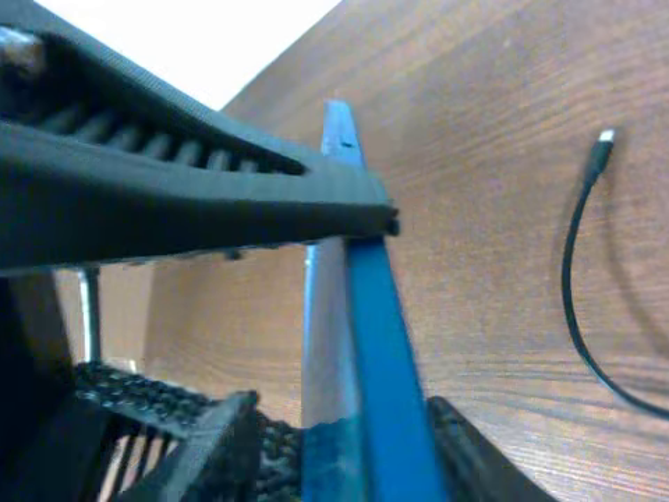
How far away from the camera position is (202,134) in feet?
0.26

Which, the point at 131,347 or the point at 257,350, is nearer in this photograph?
the point at 257,350

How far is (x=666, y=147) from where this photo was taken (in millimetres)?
222

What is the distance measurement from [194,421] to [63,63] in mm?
96

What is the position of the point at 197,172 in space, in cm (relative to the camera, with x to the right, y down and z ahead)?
(-1.9, -1.1, 6.2)

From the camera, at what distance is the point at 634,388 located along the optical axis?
21.5 cm

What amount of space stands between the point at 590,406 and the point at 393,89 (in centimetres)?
29.3

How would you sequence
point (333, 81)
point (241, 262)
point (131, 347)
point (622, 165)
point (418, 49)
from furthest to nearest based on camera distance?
point (131, 347), point (241, 262), point (333, 81), point (418, 49), point (622, 165)

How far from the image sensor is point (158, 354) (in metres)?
0.79

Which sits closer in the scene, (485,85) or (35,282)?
(35,282)

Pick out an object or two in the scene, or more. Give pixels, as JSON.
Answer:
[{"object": "charger cable", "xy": [567, 290]}]

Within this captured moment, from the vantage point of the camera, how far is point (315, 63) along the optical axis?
0.53 m

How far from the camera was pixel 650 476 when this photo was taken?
20.4 cm

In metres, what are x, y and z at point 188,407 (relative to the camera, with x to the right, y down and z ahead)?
(-0.043, 0.046, 0.134)

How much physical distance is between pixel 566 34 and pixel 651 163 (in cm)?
10.5

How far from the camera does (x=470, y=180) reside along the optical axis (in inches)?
12.45

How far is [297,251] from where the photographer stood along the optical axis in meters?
0.48

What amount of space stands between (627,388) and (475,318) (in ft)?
0.31
